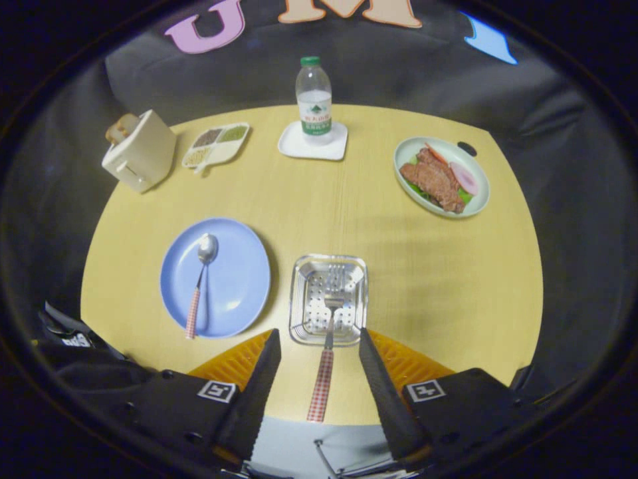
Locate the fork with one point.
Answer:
[321,378]

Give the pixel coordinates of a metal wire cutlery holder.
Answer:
[298, 301]

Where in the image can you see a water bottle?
(314, 100)

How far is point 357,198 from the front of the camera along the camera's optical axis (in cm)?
35.5

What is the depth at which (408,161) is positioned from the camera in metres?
0.368

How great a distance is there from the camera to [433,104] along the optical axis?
0.438m

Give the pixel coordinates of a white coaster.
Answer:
(296, 146)

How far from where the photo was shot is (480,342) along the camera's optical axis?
238mm

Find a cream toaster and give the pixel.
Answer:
[139,152]

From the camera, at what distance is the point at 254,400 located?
2.77 inches

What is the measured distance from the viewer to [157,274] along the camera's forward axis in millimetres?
336

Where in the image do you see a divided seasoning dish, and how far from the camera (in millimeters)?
(214, 145), 423 millimeters

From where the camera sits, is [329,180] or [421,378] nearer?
[421,378]

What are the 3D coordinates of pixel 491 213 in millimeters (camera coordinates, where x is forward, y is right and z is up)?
(320, 330, 63)

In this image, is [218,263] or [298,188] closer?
[218,263]

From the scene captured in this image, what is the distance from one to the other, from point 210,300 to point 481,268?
0.446 meters

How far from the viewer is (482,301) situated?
26.5cm

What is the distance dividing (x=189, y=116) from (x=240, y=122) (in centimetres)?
34.7

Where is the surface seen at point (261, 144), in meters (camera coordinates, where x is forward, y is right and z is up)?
(0.428, -0.128, 0.241)

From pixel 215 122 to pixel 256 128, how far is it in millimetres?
173

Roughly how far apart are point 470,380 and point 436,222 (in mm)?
316

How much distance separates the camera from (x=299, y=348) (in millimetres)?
272

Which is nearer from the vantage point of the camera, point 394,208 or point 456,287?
point 456,287
